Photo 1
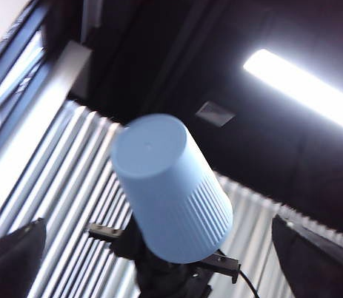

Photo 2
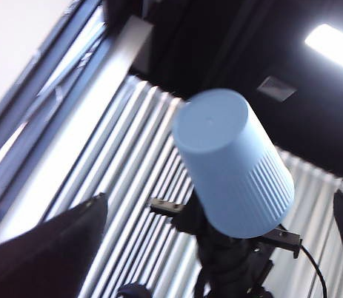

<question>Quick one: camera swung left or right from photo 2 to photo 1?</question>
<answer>Right</answer>
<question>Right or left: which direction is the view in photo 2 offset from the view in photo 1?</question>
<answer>Left</answer>
